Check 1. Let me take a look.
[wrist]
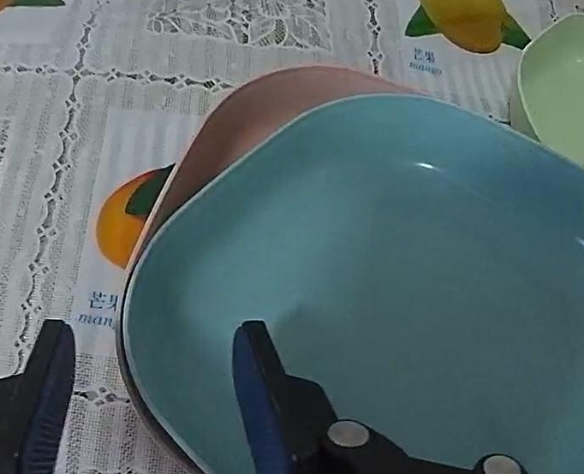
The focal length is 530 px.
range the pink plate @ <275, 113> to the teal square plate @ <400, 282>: 6.8cm
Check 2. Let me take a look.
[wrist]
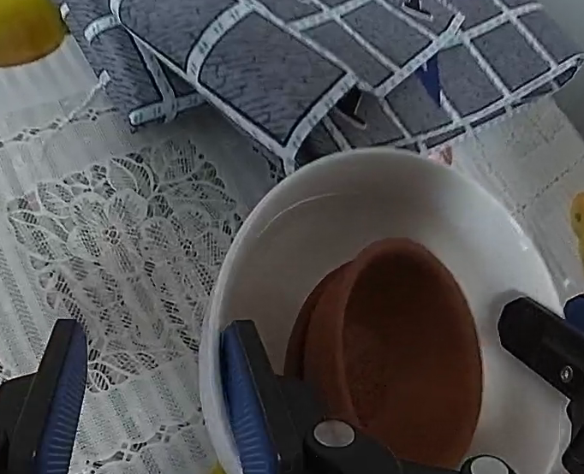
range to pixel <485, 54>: 25.9cm
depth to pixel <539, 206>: 26.8cm
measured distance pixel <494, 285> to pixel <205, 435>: 10.8cm
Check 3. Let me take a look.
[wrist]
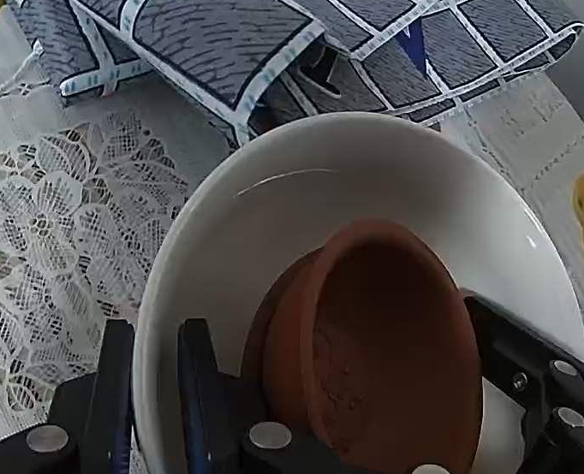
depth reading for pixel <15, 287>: 13.3cm
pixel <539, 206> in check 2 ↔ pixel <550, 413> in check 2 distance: 14.6cm
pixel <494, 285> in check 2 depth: 17.3cm
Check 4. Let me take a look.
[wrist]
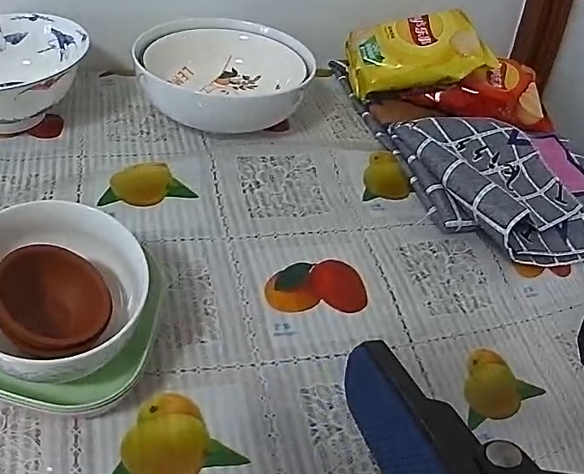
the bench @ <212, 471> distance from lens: 29.3cm
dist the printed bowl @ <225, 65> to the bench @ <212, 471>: 46.2cm
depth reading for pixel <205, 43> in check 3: 11.6cm
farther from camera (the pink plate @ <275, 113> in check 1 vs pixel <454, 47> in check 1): pixel <454, 47> in check 1
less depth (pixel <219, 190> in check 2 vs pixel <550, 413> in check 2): pixel <550, 413> in check 2
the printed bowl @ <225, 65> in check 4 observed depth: 59.9cm
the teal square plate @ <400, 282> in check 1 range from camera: 16.1cm
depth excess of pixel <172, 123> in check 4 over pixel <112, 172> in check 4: 8.1cm
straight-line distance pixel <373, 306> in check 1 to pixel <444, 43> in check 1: 14.3cm
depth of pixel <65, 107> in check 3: 14.8cm
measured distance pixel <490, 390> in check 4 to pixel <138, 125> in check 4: 41.6cm
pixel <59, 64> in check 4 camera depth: 51.7cm
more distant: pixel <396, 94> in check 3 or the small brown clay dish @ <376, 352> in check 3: pixel <396, 94> in check 3
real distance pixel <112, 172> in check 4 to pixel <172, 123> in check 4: 10.9cm
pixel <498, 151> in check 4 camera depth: 53.7cm
